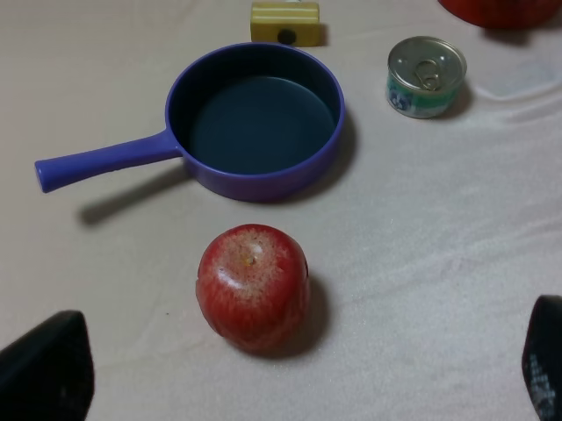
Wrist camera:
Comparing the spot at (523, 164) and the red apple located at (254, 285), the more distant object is the spot at (523, 164).
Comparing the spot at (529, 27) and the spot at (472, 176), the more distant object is the spot at (529, 27).
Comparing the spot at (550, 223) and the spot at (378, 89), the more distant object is the spot at (378, 89).
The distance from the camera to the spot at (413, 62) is 46.0 cm.
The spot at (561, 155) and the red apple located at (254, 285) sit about 29.5 cm from each other.
